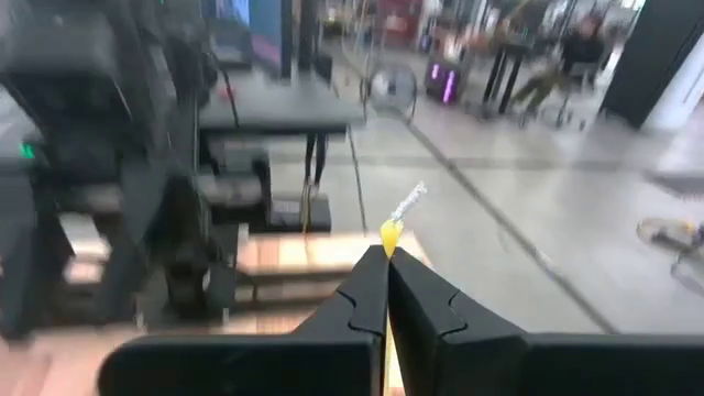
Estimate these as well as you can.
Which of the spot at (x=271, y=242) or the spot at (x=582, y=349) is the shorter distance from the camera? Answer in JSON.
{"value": "spot at (x=582, y=349)"}
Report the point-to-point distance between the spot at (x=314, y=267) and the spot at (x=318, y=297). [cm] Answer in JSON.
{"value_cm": 6.2}
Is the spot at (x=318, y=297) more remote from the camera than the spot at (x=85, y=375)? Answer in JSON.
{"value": true}
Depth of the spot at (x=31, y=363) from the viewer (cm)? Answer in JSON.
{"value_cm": 43.5}
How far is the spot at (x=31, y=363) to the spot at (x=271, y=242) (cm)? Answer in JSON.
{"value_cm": 36.3}
